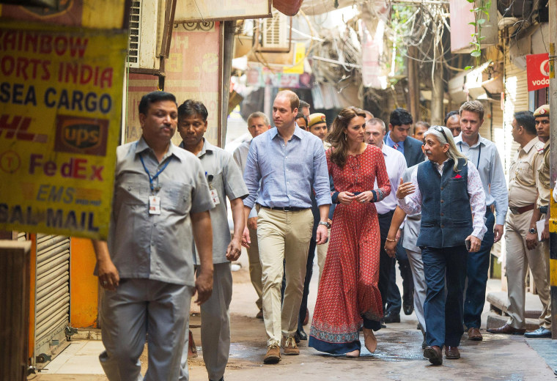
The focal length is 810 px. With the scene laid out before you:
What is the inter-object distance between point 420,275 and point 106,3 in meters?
5.40

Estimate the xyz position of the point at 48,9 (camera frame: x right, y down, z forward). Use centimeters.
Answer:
(-97, -76, 342)

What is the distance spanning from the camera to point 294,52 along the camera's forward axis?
2073 cm

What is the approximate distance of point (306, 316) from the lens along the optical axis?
9.31 m

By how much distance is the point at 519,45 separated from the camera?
11.7 metres

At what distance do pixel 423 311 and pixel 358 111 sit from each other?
193 centimetres

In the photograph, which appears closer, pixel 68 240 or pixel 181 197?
pixel 181 197

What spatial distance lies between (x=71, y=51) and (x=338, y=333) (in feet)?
14.9

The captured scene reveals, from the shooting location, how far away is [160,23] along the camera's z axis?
7.29m

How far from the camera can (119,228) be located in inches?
179

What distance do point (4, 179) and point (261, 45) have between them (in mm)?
14117

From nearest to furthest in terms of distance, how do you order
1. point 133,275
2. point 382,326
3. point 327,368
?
1. point 133,275
2. point 327,368
3. point 382,326

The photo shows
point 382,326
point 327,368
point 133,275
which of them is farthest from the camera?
point 382,326

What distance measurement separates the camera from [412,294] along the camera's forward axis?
1030 centimetres

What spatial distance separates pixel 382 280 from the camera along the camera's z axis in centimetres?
823

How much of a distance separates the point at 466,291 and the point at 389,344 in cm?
111

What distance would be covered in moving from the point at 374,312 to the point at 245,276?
658 cm

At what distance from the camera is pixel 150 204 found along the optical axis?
176 inches

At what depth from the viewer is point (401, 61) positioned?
18984 mm

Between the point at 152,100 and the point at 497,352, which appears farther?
the point at 497,352

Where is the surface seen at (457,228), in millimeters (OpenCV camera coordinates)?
(1557, 334, 7055)

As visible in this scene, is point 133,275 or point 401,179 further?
point 401,179

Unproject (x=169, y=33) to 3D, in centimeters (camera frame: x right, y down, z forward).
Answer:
(-100, -145, 749)
